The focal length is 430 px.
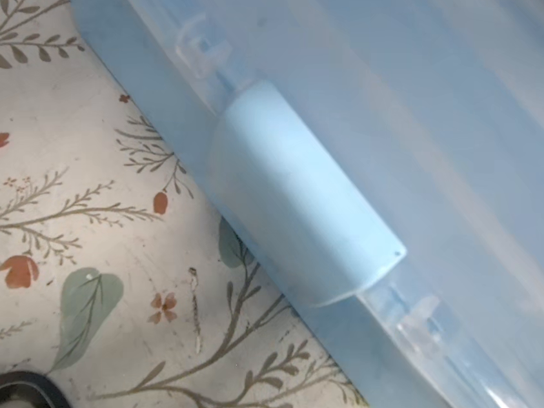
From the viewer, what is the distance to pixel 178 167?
17.6 centimetres

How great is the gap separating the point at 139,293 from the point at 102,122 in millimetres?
66

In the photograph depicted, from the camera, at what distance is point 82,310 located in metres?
0.150

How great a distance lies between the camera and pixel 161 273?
16.2cm

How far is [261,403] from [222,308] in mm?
35

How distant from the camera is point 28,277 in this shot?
0.487 feet

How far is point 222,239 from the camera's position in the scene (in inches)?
6.78

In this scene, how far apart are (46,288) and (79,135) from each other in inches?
2.19

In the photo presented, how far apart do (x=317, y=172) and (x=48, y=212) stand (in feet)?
0.362

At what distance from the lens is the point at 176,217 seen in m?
0.170

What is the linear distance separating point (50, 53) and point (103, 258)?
8.3 centimetres

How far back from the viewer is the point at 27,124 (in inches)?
6.48

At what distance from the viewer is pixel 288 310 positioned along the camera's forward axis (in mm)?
171

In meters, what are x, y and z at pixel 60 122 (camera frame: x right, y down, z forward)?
(-0.082, -0.030, 0.169)

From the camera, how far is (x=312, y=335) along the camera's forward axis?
6.70 inches

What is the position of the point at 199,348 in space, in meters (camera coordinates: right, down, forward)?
(-0.026, 0.049, 0.157)

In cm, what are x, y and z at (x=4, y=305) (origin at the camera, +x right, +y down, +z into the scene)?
(-8.9, 3.2, 14.4)

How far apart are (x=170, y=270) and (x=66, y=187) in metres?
0.048
